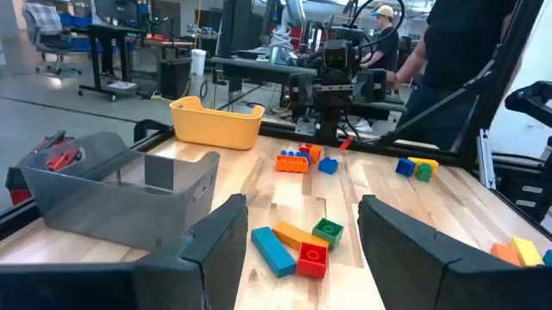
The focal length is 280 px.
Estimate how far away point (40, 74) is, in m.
4.63
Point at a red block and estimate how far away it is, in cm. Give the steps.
Pixel: (313, 253)
Edge pixels: (309, 275), (316, 245)
Apparent size = √((316 − 309)² + (275 − 245)²) = 31 px
Actual size ≈ 3.5 cm
Distance from the camera = focal length × actual size / apparent size = 280 × 3.5 / 31 = 31.6 cm
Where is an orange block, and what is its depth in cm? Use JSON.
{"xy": [503, 251], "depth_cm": 38.3}
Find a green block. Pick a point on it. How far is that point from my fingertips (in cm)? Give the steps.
Where the fingertips would meet: at (304, 206), depth ≈ 11.0 cm
Green block: at (329, 231), depth ≈ 36.4 cm
Ahead = object depth − fingertip depth = 36.4 − 11.0 = 25.4 cm
Right of the fingertips ≈ 5.6 cm
Down from the fingertips ≈ 7.7 cm
Total distance = √(ahead² + right² + down²) = √(25.4² + 5.6² + 7.7²) = 27.1 cm
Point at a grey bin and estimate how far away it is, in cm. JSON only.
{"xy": [129, 196], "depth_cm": 28.3}
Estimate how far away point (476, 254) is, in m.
0.06
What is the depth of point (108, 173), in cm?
43.3
